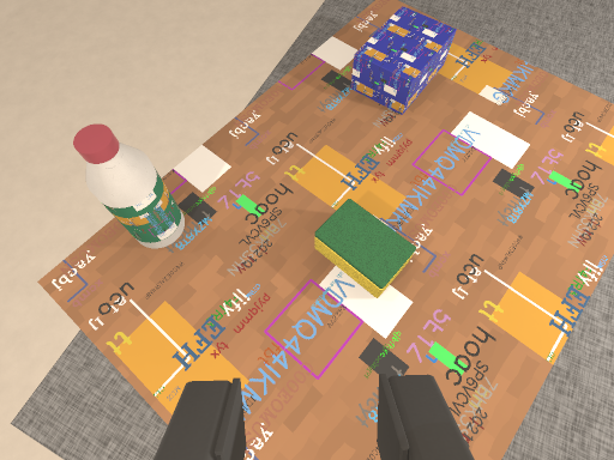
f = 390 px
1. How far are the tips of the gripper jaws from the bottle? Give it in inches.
11.4
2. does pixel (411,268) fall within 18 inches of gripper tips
yes
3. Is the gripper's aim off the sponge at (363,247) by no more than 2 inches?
no
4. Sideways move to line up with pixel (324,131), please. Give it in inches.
right 1.0
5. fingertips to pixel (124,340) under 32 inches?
yes
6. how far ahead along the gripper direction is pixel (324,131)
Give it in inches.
16.9
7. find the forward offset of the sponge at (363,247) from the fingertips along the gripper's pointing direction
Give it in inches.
10.9
